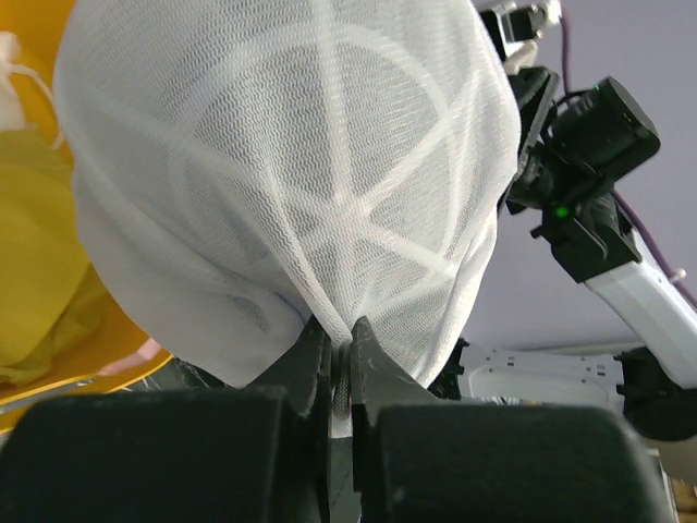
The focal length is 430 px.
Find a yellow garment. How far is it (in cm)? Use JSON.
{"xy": [54, 299], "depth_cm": 31.5}
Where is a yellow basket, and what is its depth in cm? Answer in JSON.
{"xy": [37, 21], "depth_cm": 33.6}
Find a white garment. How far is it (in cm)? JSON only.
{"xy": [286, 158], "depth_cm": 11.8}
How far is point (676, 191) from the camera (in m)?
0.66
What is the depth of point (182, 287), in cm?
14.6
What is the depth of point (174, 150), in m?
0.12
